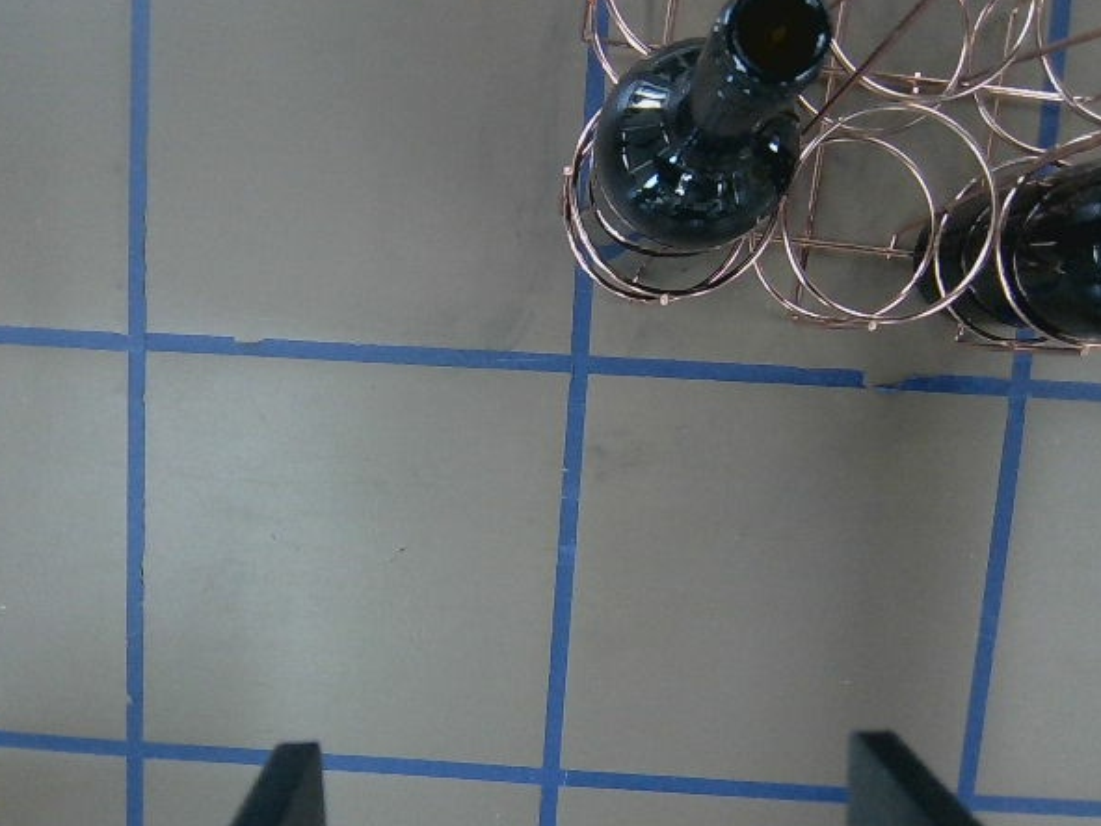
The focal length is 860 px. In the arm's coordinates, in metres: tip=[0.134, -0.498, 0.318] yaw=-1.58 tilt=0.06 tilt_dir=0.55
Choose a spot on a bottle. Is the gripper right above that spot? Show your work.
Bottle: pixel (700, 127)
Spot straight below the gripper: (556, 505)
Error right in the picture ~ 0.043 m
Error up in the picture ~ 0.142 m
Picture right, in the arm's axes = (cos(yaw), sin(yaw)) = (cos(-1.58), sin(-1.58)) = (-0.009, -1.000)
Picture up, in the arm's axes = (-sin(yaw), cos(yaw)) = (1.000, -0.009)
Move = error right * picture right + error up * picture up = 0.043 * (-0.009, -1.000) + 0.142 * (1.000, -0.009) = (0.142, -0.044) m
Goal = tip + move = (0.134, -0.498) + (0.142, -0.044) = (0.276, -0.542) m
Distance to move = sqrt(0.142**2 + (-0.044)**2) = 0.149 m
Lined up (within 0.02 m)? 0.149 >= 0.02, so no
